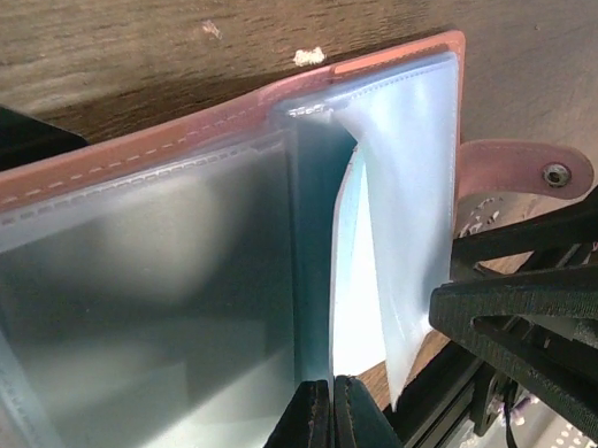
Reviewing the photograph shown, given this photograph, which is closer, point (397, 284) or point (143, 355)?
point (143, 355)

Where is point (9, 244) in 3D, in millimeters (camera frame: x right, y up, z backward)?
(-40, -3, -65)

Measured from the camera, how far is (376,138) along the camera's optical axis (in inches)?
4.56

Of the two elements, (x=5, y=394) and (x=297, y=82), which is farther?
(x=297, y=82)

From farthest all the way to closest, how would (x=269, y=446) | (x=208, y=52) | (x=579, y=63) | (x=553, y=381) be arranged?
(x=579, y=63), (x=553, y=381), (x=208, y=52), (x=269, y=446)

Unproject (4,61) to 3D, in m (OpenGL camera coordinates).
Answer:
(-0.040, 0.022, -0.065)

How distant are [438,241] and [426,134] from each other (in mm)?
43

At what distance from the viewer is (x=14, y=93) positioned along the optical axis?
0.067 m

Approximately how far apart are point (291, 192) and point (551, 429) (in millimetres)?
632

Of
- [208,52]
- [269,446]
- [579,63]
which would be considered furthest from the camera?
[579,63]

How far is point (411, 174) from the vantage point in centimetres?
13.1

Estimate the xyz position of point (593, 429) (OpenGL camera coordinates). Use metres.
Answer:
(0.090, -0.063, -0.129)

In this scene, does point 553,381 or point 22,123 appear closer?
point 22,123

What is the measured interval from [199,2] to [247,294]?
59mm

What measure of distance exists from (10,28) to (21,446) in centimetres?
6.5

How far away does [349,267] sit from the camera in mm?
128

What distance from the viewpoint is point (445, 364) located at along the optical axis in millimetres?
248

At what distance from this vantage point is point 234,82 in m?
0.091

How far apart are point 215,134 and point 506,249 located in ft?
0.435

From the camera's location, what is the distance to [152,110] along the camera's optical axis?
0.082m

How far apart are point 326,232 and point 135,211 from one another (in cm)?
5.0

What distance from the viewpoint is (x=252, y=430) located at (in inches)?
4.69

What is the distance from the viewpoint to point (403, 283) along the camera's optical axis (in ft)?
0.496
